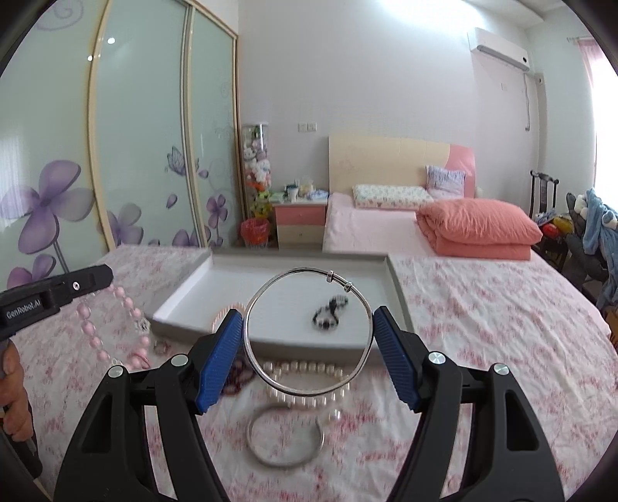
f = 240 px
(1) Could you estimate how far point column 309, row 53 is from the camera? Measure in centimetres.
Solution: 170.2 cm.
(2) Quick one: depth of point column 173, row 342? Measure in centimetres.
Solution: 25.3 cm.
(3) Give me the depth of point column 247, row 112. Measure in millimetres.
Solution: 2014 mm.
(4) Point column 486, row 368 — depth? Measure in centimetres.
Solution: 18.8 cm.
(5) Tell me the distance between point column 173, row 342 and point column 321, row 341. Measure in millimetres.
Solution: 189 mm.
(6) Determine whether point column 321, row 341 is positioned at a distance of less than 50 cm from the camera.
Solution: Yes.
